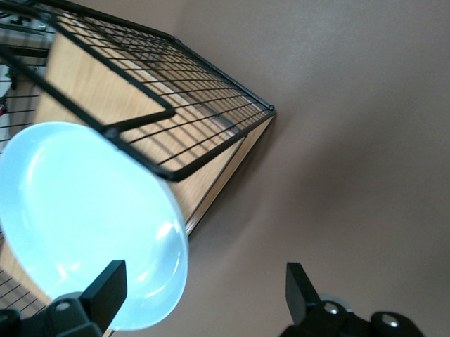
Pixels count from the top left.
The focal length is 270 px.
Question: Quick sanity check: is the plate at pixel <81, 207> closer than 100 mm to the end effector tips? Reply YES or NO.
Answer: NO

